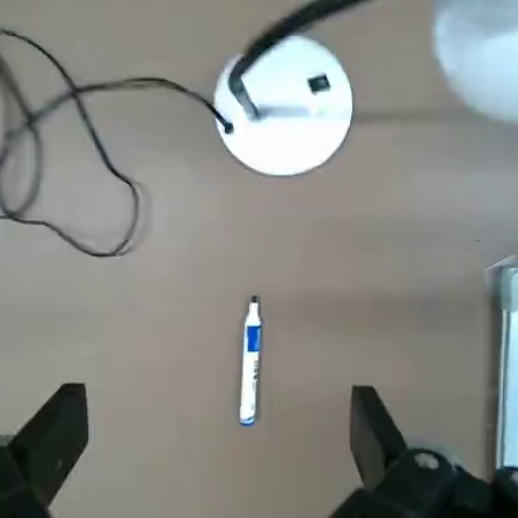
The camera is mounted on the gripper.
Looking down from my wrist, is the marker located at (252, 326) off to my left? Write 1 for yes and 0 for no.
0
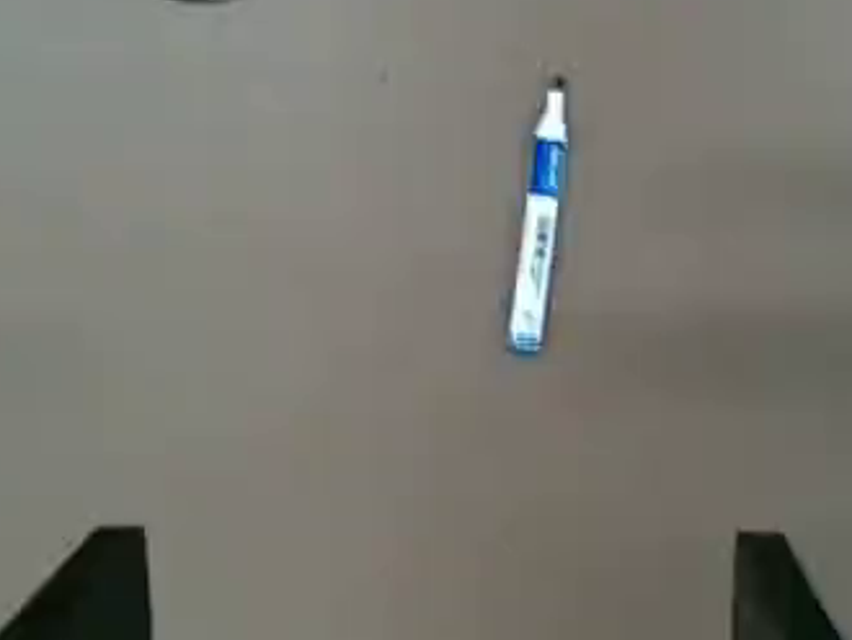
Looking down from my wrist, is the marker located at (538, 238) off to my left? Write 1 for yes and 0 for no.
0
